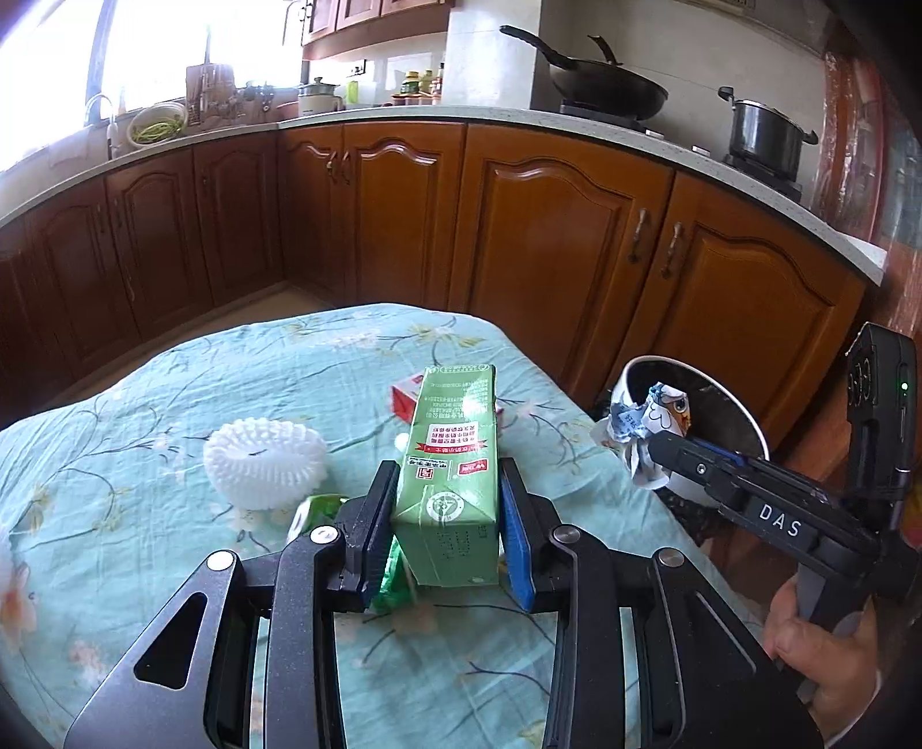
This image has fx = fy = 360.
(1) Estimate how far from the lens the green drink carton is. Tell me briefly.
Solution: The green drink carton is at a depth of 9.2 centimeters.
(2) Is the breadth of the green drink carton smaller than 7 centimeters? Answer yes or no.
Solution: yes
